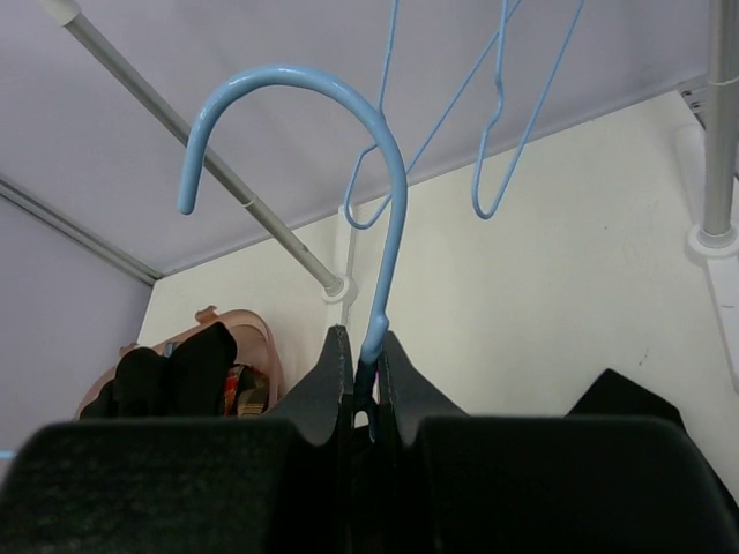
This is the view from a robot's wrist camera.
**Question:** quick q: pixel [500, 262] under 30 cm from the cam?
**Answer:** No.

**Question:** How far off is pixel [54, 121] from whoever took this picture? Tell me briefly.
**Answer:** Estimated at 74.1 cm.

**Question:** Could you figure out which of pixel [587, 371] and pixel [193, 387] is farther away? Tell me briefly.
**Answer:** That would be pixel [193, 387].

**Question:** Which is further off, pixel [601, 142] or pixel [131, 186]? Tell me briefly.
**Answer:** Pixel [131, 186], by depth.

